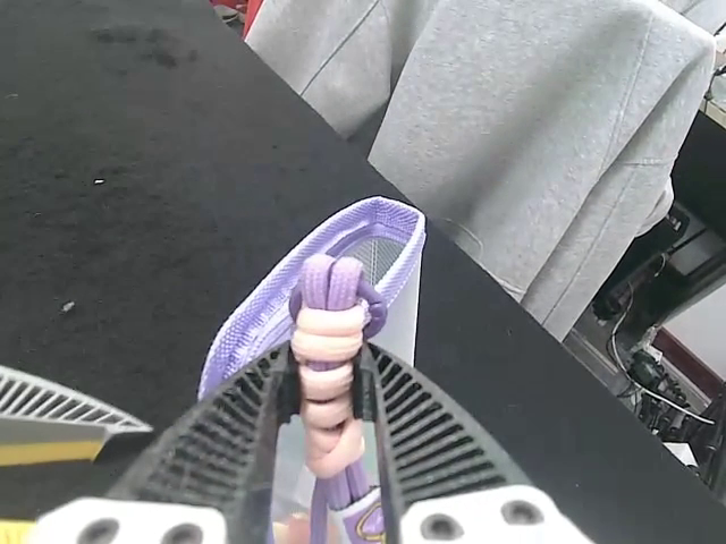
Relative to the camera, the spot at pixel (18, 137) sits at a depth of 38.8 cm.
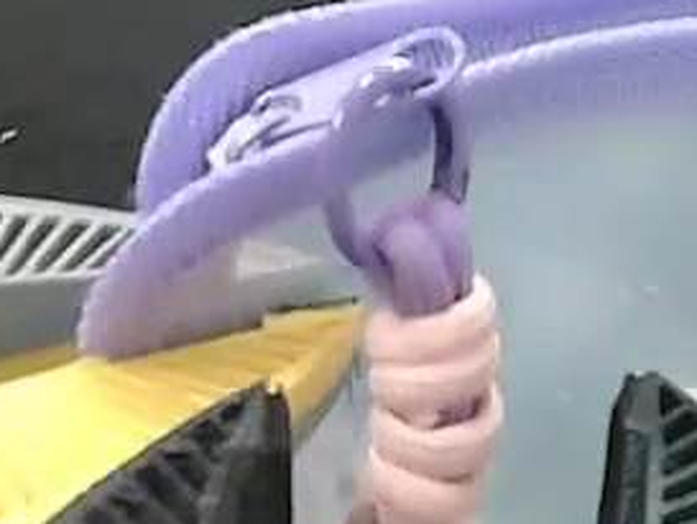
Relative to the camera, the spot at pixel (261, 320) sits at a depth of 16.3 cm.
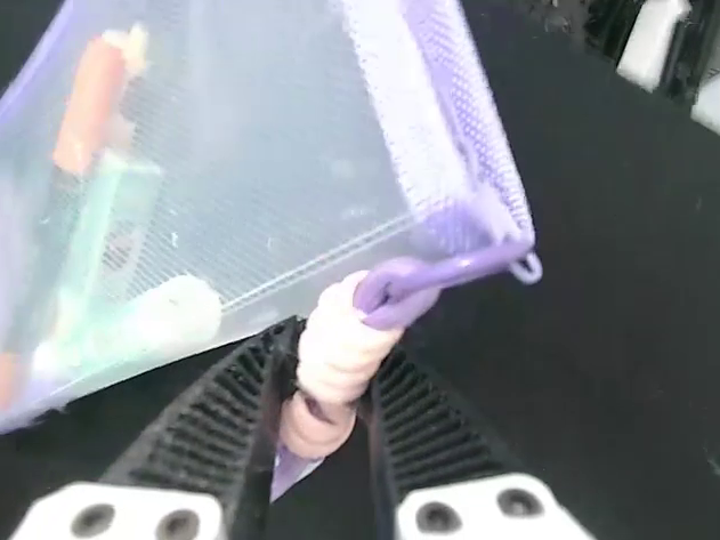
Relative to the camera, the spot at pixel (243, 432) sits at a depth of 9.3 cm.
